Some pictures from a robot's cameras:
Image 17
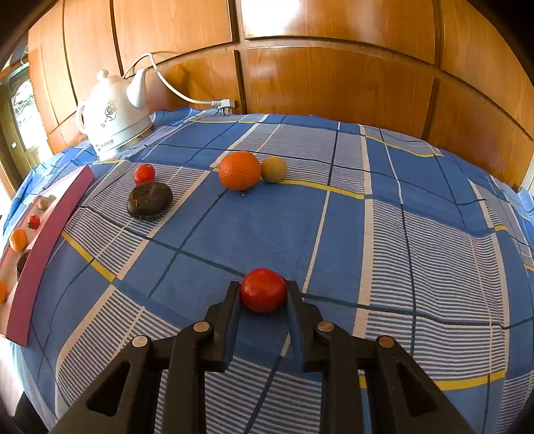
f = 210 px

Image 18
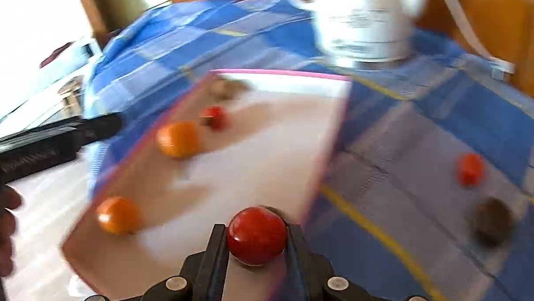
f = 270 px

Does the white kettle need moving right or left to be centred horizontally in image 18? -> left
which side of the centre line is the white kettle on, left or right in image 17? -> left
